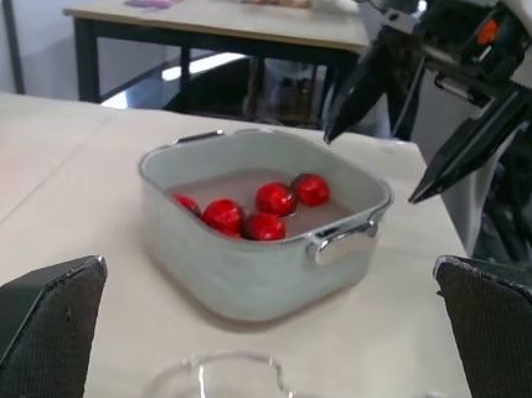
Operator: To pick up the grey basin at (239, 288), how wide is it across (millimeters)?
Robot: About 166 mm across.
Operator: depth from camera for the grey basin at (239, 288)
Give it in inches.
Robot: About 12 in.
